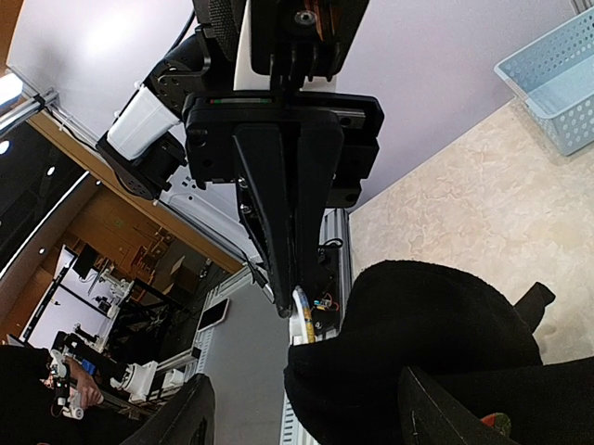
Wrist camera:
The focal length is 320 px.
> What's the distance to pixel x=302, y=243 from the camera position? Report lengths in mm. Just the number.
120
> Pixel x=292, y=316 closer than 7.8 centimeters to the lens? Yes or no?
no
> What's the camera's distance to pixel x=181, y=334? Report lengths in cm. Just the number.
306.6
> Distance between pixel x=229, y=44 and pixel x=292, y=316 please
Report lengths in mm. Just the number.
174
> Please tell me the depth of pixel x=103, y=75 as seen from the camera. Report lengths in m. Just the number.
0.533
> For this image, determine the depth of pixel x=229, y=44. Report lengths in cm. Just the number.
18.3
